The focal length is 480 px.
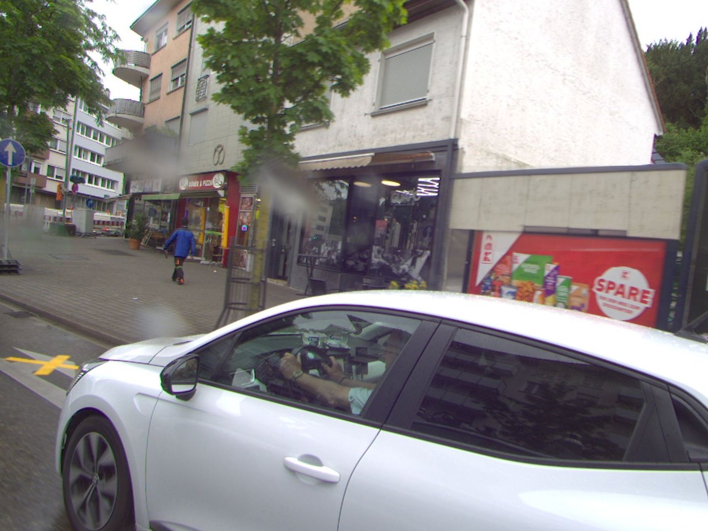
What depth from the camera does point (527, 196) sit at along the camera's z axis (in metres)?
8.28

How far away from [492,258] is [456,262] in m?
1.00

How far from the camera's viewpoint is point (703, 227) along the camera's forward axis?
5902 millimetres

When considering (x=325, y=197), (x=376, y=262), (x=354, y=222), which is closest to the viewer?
(x=376, y=262)

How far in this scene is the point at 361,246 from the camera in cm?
1318

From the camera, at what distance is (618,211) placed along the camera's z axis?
6.91 m

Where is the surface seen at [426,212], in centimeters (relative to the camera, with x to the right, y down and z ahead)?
(262, -182, 1694)

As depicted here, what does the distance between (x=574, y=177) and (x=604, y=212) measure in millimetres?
751

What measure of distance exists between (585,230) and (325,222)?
785 centimetres

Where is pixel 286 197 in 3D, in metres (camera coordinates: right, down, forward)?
(-2.18, -2.13, 16.05)

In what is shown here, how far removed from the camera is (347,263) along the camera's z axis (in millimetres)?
12976

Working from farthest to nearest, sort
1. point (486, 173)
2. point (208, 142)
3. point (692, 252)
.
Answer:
1. point (208, 142)
2. point (486, 173)
3. point (692, 252)

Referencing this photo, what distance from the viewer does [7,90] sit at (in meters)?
12.7

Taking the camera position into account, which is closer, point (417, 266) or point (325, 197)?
point (417, 266)

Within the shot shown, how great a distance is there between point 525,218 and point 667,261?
2.52 metres

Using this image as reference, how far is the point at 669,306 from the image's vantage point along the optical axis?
6.16m

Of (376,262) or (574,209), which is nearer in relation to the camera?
(574,209)

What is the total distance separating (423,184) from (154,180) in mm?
17753

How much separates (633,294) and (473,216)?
339 cm

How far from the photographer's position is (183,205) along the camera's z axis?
23578 mm

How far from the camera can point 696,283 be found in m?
5.89

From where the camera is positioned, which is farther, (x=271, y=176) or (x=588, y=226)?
(x=588, y=226)

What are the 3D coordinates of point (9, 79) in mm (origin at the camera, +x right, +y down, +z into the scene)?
(-8914, -4663, 13465)
